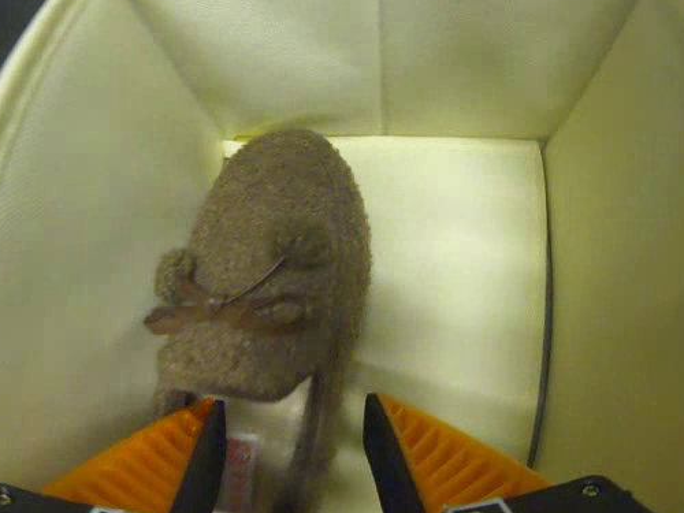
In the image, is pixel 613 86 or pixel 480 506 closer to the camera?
pixel 480 506

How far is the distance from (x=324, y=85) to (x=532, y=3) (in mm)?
97

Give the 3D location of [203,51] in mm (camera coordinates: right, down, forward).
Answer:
(-53, -92, 153)

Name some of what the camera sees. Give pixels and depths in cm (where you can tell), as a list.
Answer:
- brown shoe (264,270)
- open storage box (52,167): 10.3 cm

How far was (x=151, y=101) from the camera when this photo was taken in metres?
0.147

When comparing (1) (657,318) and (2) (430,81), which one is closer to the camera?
(1) (657,318)

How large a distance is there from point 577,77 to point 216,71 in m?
0.154

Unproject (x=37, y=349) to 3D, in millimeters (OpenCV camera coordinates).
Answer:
(-82, 31, 100)

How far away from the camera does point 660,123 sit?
0.370ft

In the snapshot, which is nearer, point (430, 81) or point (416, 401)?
point (430, 81)

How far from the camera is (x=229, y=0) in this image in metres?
0.126

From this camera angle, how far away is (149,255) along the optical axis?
161 millimetres

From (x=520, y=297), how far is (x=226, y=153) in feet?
0.575

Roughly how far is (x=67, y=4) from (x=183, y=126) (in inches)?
3.48

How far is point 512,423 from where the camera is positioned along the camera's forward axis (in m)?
0.203

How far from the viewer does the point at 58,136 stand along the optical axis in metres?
0.102

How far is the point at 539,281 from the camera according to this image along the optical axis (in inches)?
8.56

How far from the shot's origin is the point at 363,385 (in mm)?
218
